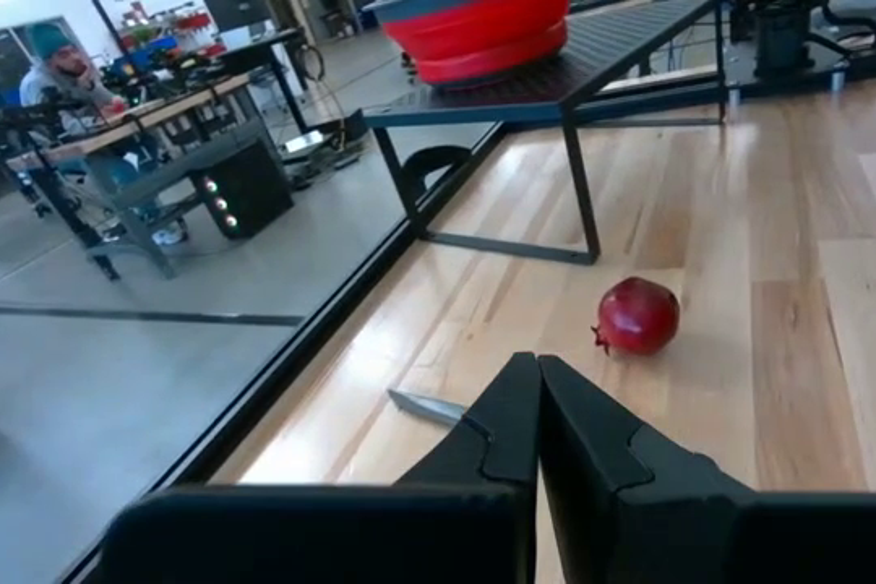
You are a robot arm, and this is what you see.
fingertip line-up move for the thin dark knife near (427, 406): Left: 5.1 cm, down: 12.7 cm.
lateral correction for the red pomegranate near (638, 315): Right.
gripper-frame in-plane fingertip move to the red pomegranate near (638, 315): Right: 7.5 cm, down: 5.9 cm.
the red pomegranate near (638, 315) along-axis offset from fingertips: 18.7 cm.
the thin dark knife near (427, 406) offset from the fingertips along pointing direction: 19.8 cm.
